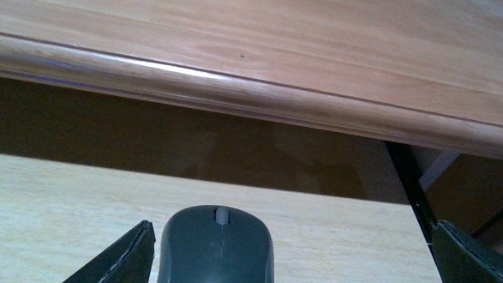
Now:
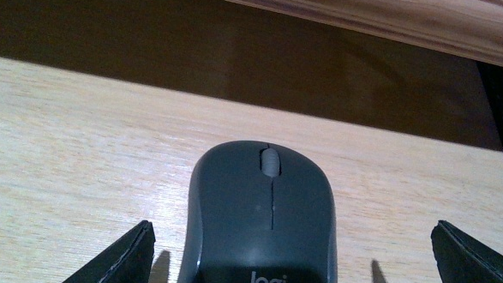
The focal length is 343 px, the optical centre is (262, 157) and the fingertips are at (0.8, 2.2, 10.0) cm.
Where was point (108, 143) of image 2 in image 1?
[96, 214]
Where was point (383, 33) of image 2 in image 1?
[295, 122]
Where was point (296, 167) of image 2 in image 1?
[241, 218]
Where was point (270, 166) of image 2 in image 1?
[221, 217]
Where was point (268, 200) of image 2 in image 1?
[220, 239]
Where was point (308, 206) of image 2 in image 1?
[249, 242]
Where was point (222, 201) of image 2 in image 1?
[185, 241]
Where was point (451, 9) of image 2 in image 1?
[331, 104]
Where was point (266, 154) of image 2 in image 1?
[218, 211]
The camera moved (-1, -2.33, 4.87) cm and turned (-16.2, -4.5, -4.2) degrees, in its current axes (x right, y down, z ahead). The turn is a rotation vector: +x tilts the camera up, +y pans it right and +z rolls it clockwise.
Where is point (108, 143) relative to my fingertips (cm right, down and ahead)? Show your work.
Match in image 1: (96, 214)
Lens distortion: small
With the camera's turn undone = (96, 214) rotated by (16.2, 4.5, 4.2) degrees = (128, 105)
Shift in y = 105 - 143 = -38 px
Pixels from centre = 105 - 157 = -52 px
Depth = (focal length * move down - pixels from centre * move ahead) / shift = (343 * (-2.33) - (-52) * 4.87) / (-38) = (-799.19 - (-253.24)) / (-38) = -545.95 / (-38) = 14.4 cm
Right of the camera = (x - centre x) * depth / focal length = (108 - 262) * 14.4 / 343 = -6.5 cm
Down from the camera = (y - centre y) * depth / focal length = (143 - 157) * 14.4 / 343 = -0.6 cm
Offset = (right, down, depth) - fingertips = (-6.5, -0.6, 14.4) - (0.8, 2.2, 10.0) = (-7.3, -2.8, 4.4) cm
If I closed now, would that point be between the fingertips? no
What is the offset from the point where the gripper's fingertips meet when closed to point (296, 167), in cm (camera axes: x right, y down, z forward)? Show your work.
Match in image 1: (241, 218)
Lens distortion: small
With the camera's turn undone = (241, 218) rotated by (16.2, 4.5, 4.2) degrees = (267, 120)
Shift in y = 120 - 167 = -47 px
Pixels from centre = 120 - 157 = -37 px
Depth = (focal length * move down - pixels from centre * move ahead) / shift = (343 * (-2.33) - (-37) * 4.87) / (-47) = (-799.19 - (-180.19)) / (-47) = -619 / (-47) = 13.2 cm
Right of the camera = (x - centre x) * depth / focal length = (296 - 262) * 13.2 / 343 = 1.3 cm
Down from the camera = (y - centre y) * depth / focal length = (167 - 157) * 13.2 / 343 = 0.4 cm
Offset = (right, down, depth) - fingertips = (1.3, 0.4, 13.2) - (0.8, 2.2, 10.0) = (0.5, -1.8, 3.2) cm
If I closed now, would that point be between the fingertips? no
